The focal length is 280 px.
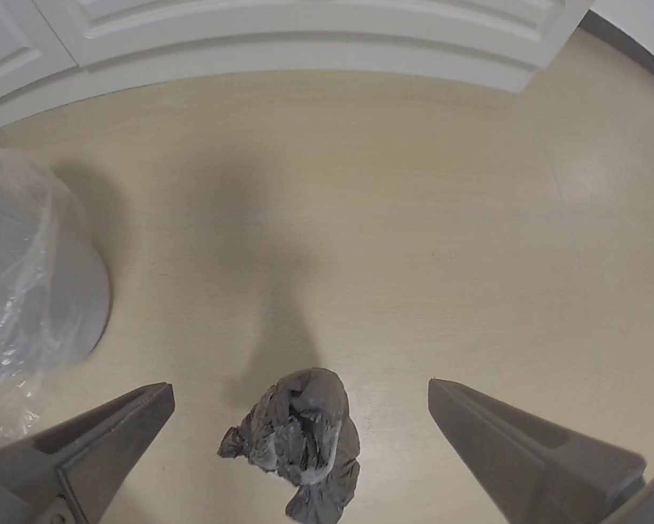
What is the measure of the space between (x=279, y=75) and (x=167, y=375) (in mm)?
461

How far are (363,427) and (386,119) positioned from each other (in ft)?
1.33

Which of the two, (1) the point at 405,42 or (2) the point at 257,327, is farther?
(1) the point at 405,42

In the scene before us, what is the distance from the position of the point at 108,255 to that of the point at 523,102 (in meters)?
0.75

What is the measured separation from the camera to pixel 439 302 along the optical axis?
318mm

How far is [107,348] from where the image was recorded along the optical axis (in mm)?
271

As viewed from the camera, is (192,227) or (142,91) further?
(142,91)

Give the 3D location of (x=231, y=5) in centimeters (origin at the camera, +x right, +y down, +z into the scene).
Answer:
(-11.5, -33.5, 26.0)

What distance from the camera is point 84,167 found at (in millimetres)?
327

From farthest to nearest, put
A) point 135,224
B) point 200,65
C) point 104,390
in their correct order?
point 200,65, point 135,224, point 104,390

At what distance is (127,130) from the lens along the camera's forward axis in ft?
1.14

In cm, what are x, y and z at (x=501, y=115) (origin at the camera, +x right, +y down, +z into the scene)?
(31.2, -25.0, 41.0)

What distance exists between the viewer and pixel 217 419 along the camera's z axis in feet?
0.87

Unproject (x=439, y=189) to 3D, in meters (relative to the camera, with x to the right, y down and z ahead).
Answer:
(0.154, -0.096, 0.358)

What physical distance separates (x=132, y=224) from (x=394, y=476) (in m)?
0.45

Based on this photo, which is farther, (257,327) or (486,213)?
(486,213)

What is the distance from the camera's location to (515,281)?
0.33 metres

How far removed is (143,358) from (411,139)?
45.8 centimetres

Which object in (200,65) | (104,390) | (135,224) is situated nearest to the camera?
(104,390)

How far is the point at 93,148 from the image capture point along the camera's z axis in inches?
13.22

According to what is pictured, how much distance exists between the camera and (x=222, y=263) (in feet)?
1.02

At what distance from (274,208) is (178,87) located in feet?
0.97

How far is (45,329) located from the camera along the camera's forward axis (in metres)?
0.16
